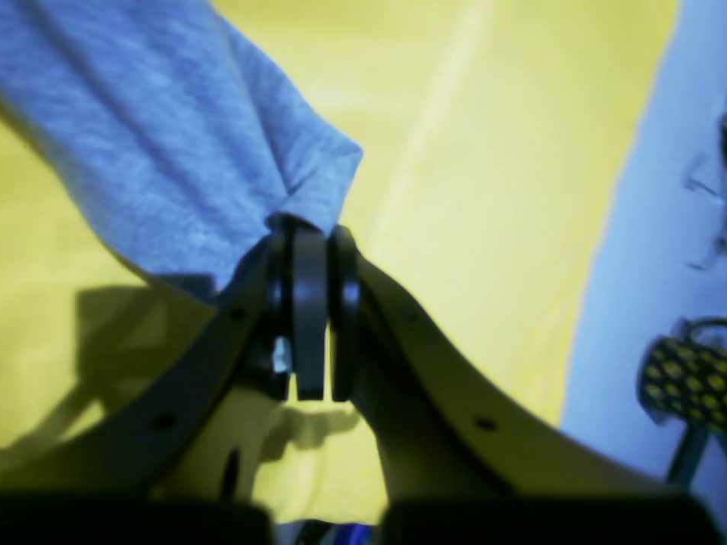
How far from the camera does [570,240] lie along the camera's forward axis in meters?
0.363

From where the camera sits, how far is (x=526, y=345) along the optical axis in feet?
1.117

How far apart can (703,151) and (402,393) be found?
1.963 ft

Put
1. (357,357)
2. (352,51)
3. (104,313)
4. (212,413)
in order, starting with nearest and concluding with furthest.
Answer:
1. (212,413)
2. (357,357)
3. (104,313)
4. (352,51)

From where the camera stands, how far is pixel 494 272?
1.000ft

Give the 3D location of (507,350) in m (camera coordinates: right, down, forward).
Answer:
(0.106, 0.058, 0.325)

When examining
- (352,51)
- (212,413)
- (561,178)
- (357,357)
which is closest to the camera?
(212,413)

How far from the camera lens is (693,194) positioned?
19.98 inches

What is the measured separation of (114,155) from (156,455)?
0.114 metres

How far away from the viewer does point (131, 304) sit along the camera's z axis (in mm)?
144

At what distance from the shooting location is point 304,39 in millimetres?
190

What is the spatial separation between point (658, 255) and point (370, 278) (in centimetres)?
48.5

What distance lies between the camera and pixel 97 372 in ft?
0.495

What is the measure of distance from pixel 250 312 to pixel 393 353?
3.0 centimetres

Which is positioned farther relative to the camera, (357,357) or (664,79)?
(664,79)

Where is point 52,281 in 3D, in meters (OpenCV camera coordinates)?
(-0.113, 0.003, 0.139)

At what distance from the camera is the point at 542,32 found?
0.304 metres

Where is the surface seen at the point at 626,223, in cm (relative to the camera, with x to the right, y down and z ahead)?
(24.8, -4.6, 42.2)

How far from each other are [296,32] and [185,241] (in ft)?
0.371

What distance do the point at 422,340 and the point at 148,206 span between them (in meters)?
0.107

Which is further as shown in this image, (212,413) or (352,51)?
(352,51)

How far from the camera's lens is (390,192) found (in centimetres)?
23.4

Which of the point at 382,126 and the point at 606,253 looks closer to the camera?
the point at 382,126
